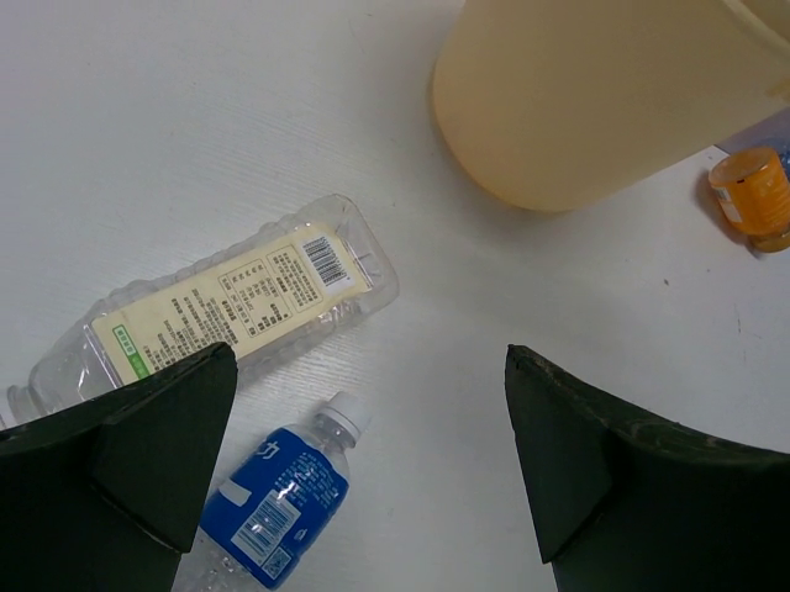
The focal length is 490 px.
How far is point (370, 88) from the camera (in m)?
0.42
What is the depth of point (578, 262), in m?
0.47
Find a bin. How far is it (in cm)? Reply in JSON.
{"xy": [593, 100], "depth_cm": 30.7}
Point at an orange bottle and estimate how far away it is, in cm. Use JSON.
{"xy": [753, 199], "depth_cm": 51.7}
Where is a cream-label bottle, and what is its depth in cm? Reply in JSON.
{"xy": [236, 302], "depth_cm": 25.9}
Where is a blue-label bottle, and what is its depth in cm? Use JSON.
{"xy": [274, 497], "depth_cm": 26.1}
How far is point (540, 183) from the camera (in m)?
0.40
